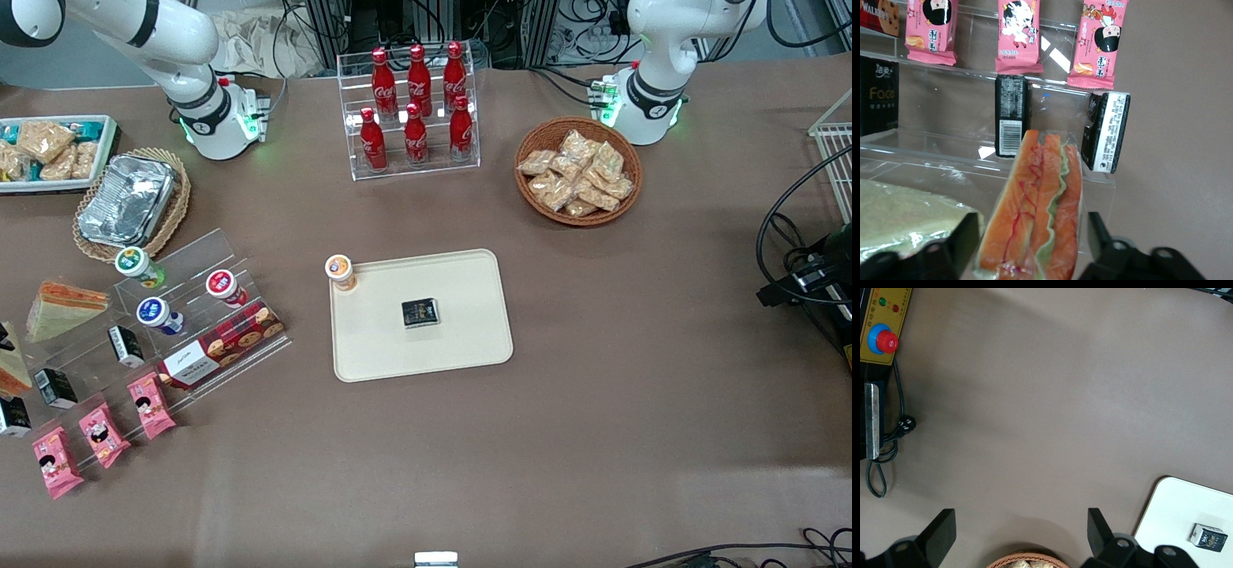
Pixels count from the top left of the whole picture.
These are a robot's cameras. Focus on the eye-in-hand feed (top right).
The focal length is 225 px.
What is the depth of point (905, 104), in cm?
33.5
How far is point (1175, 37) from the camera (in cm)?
32.0
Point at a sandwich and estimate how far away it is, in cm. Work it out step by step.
Pixel: (1034, 216)
Opposite edges: (998, 203), (1080, 211)
Span in pixels = √((1080 − 998)² + (211 − 203)²) = 82 px
Physical span ≈ 4.9 cm
Distance = focal length × physical span / span in pixels = 225 × 4.9 / 82 = 13.4 cm
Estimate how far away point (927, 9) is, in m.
0.252
